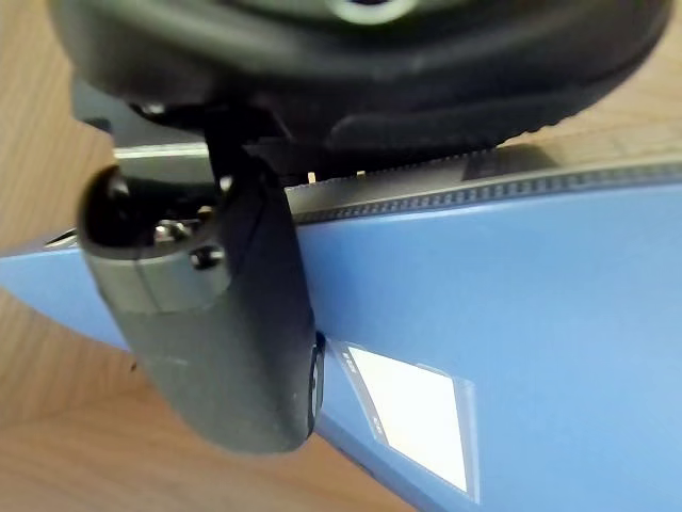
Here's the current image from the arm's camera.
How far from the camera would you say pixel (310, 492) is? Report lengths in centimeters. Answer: Around 27.9 cm
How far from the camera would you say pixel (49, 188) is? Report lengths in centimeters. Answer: Around 24.8 cm
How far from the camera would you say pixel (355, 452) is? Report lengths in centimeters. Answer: Around 12.9 cm
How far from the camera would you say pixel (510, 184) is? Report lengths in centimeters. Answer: Around 5.4 cm
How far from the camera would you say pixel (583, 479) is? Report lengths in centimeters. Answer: Around 8.9 cm
